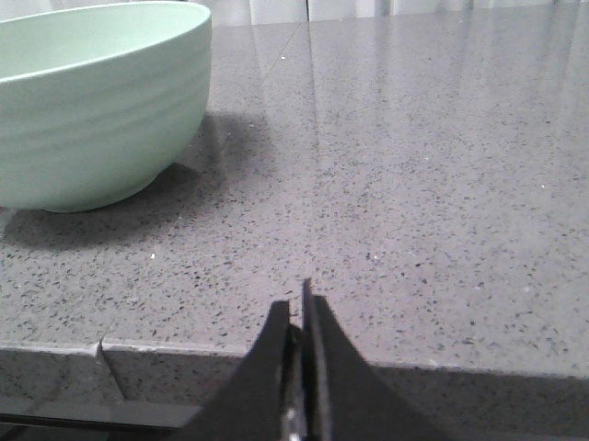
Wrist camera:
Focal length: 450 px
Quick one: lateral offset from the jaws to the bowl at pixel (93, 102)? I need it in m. left by 0.093 m
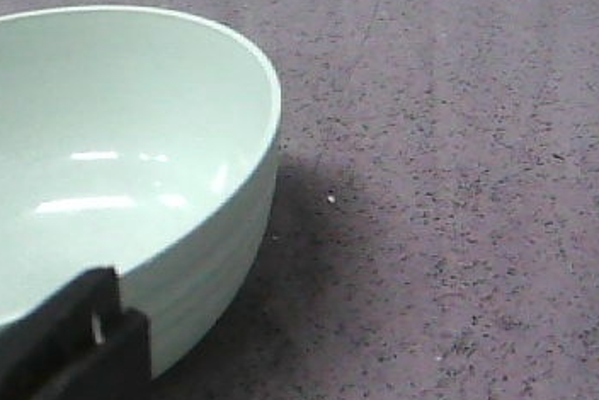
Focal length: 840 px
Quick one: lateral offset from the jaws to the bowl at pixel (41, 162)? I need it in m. left by 0.167 m
